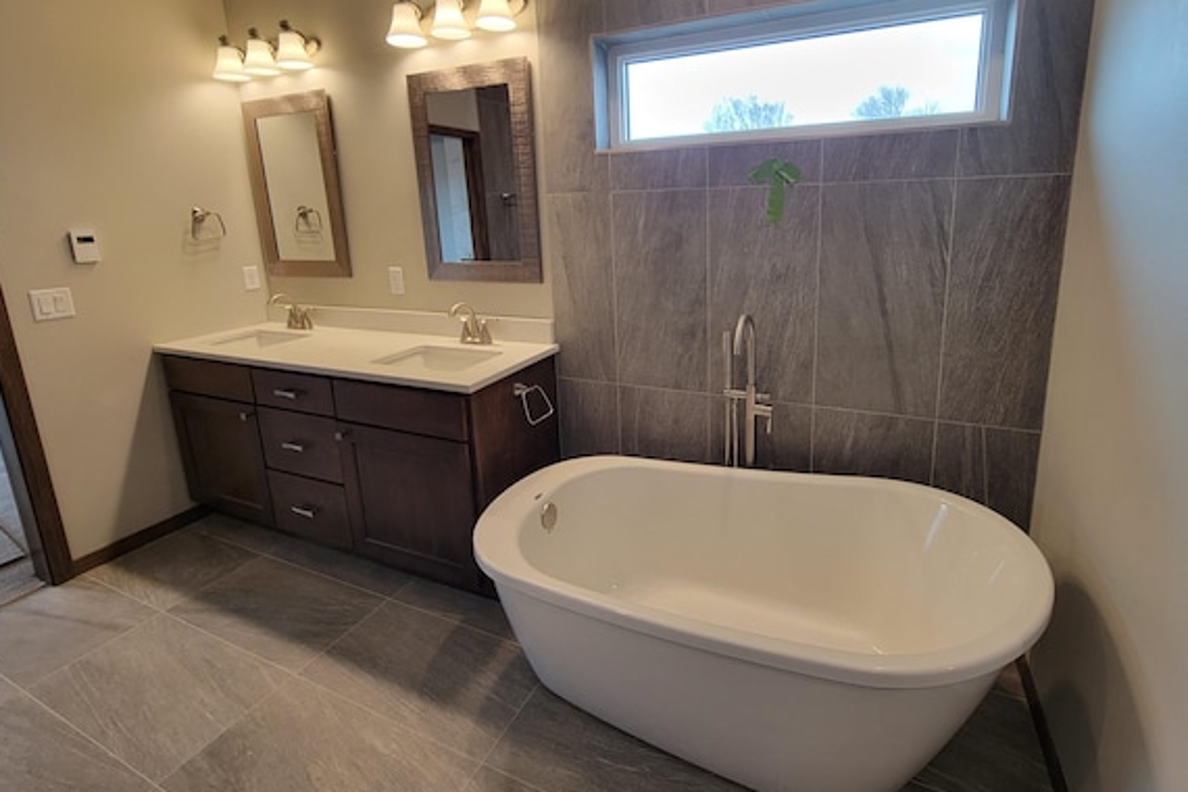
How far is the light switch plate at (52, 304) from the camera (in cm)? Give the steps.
Opposite edges: (30, 307), (73, 301)
True span ≈ 16.9 cm
Span in the image = √((73 − 30)² + (307 − 301)²) = 43 px
Focal length ≈ 540 px
Distance = focal length × true span ÷ span in the image = 540 × 16.9 ÷ 43 = 212.2 cm
